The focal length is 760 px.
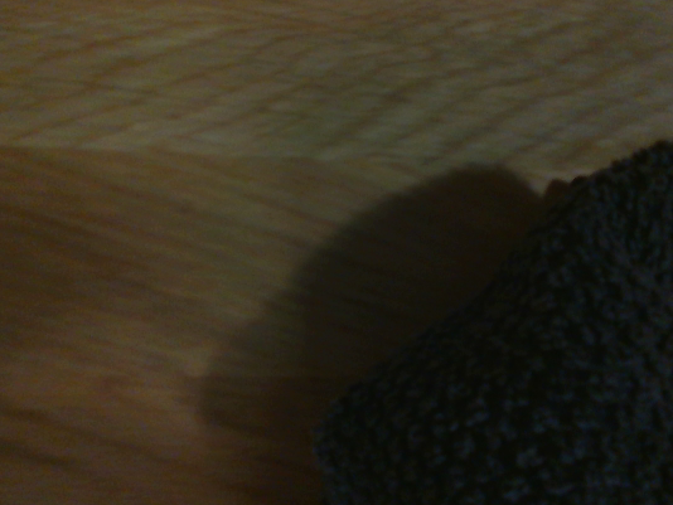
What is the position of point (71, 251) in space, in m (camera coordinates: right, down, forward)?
(-0.060, 0.000, 0.177)

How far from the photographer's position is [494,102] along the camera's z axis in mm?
187

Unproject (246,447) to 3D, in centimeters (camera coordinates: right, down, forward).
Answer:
(-2.0, 4.4, 17.4)

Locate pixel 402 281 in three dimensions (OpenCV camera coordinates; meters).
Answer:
(0.016, 0.007, 0.180)

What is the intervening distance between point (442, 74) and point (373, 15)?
0.074ft

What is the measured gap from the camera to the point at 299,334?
0.178 m

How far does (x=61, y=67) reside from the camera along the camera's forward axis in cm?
18.3

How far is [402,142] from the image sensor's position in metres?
0.185

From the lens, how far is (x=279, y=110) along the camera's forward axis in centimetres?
18.4

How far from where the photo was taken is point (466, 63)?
7.39 inches

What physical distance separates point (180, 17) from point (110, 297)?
0.227ft

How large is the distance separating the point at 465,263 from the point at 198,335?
0.065 meters

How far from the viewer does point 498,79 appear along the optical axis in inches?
7.39

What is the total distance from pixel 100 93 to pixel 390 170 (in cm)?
7.1

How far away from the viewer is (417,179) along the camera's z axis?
0.603 feet

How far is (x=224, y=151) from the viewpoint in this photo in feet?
0.597

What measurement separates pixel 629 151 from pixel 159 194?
114mm

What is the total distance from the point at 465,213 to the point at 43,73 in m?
0.105
